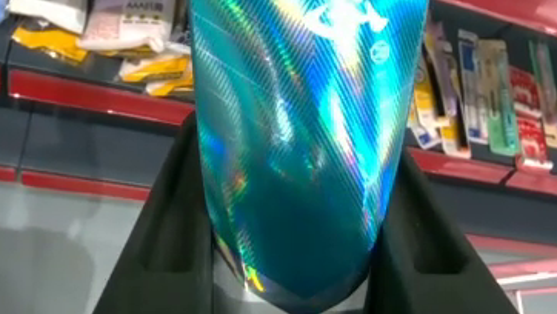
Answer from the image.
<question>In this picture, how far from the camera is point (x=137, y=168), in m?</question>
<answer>1.098 m</answer>
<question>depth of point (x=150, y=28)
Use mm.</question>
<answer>670 mm</answer>
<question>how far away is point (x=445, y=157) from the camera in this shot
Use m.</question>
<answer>0.927 m</answer>
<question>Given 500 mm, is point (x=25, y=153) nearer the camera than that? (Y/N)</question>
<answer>N</answer>
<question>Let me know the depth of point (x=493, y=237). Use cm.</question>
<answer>141.8 cm</answer>
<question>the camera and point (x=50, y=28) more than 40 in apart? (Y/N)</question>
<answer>N</answer>
